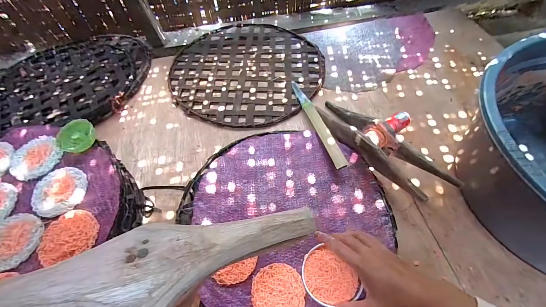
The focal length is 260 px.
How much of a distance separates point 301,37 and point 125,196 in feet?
1.928

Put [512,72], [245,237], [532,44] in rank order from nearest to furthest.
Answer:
[245,237] < [532,44] < [512,72]

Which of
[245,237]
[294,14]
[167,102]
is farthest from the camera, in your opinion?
[294,14]

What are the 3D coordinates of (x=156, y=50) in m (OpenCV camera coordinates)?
(-0.344, -0.304, 0.756)

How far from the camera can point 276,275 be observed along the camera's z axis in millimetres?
379

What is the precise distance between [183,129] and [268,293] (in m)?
0.372

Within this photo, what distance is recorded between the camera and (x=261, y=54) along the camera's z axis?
68.7cm

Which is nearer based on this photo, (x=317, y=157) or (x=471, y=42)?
(x=317, y=157)

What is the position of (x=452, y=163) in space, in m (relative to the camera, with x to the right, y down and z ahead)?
(0.345, 0.019, 0.493)

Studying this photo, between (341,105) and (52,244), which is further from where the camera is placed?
(341,105)

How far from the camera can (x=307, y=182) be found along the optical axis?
47.1 cm

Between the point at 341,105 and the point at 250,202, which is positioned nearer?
the point at 250,202

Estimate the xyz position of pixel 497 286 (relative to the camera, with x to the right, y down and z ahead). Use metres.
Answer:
(0.334, 0.198, 0.381)

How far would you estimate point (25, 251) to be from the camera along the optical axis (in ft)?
1.174

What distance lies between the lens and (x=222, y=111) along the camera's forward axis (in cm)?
57.6

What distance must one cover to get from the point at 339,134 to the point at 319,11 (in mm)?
538

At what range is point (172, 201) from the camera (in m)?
0.470

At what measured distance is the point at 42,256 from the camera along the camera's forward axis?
35.0cm

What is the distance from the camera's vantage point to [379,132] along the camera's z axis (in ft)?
1.543

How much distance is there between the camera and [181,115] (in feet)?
1.909

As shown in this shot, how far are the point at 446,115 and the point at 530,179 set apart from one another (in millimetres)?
310

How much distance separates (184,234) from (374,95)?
0.537 m

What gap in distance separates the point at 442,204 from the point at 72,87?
86.0 centimetres
